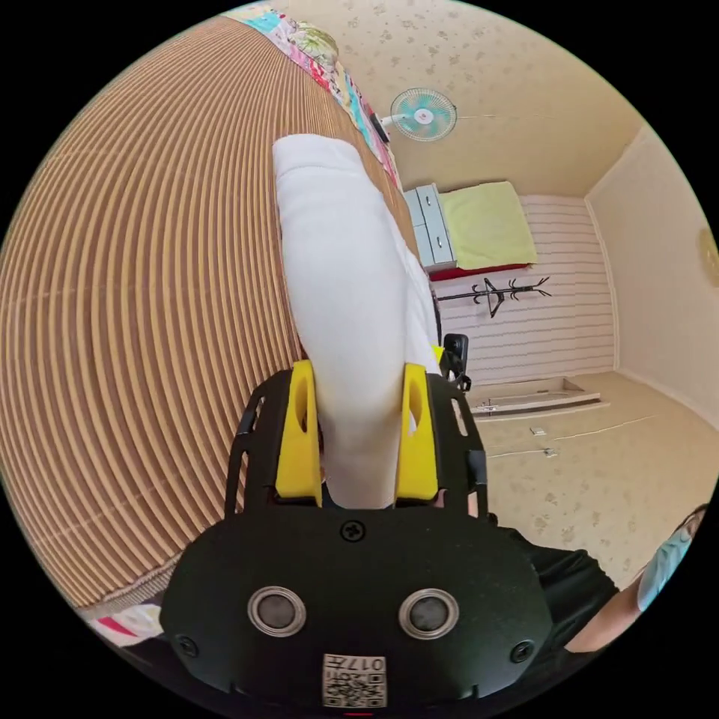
1. How far is point [249, 389] from where the picture was taken?
10.6 inches
2. Please report the distance between the lens and point [249, 386].
10.7 inches
